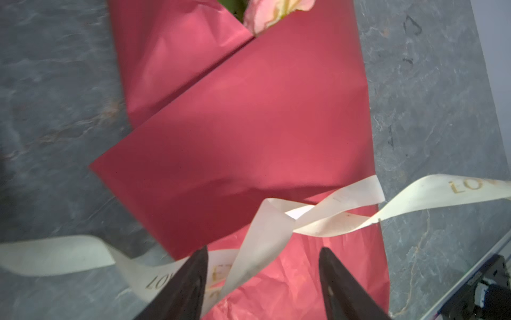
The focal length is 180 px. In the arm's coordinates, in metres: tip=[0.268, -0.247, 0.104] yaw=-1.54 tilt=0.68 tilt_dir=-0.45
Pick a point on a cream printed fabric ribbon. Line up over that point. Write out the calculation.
Cream printed fabric ribbon: pixel (62, 255)
Where the gripper would land: (232, 233)
Error right in the picture: about -0.122 m
Error up in the picture: about -0.012 m
Picture right, in the arm's axes = (cos(yaw), sin(yaw)) = (cos(-1.54), sin(-1.54)) = (0.031, -1.000)
Picture up, in the arm's axes = (-sin(yaw), cos(yaw)) = (1.000, 0.031)
Move = error right * picture right + error up * picture up = -0.122 * (0.031, -1.000) + (-0.012) * (1.000, 0.031) = (-0.016, 0.122) m
Goal = tip + move = (0.268, -0.247) + (-0.016, 0.122) = (0.252, -0.125) m
Distance to move = sqrt((-0.016)^2 + 0.122^2) = 0.123 m
Lined up before the move (within 0.02 m)? 0.123 >= 0.02, so no
